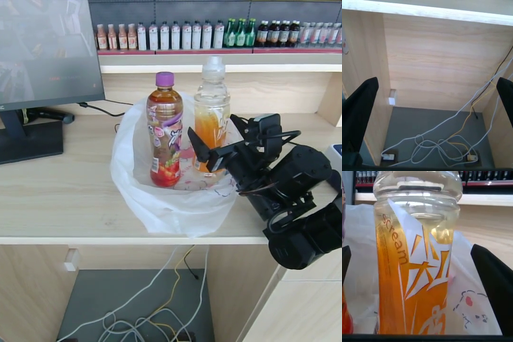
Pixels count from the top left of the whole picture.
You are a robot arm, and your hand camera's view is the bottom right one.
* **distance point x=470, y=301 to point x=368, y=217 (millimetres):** 177
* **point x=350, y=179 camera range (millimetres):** 360
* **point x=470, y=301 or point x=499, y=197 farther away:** point x=499, y=197
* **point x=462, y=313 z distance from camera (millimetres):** 189
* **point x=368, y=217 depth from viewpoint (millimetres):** 219
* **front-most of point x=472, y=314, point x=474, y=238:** point x=472, y=314
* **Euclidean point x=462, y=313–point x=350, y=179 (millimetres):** 390
